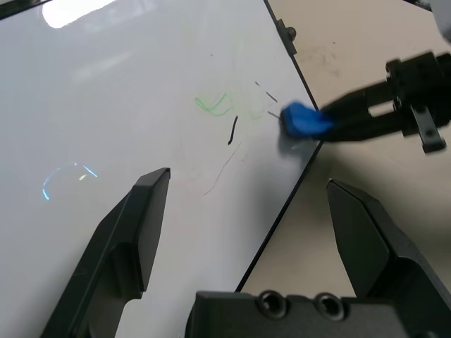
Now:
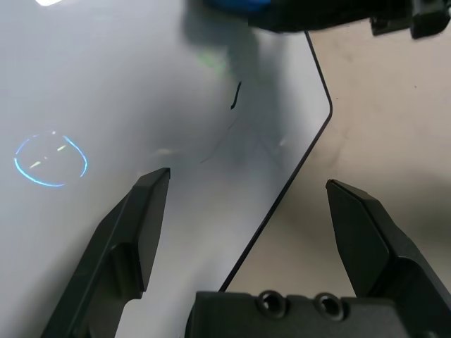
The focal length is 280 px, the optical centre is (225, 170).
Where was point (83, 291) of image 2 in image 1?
on the gripper
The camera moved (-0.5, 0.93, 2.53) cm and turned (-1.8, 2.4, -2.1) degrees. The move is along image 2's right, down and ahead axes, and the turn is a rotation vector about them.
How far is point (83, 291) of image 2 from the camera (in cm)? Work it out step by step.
Same point in image 1: it moves with the camera, so can't triangulate
Depth ≈ 6.3 cm
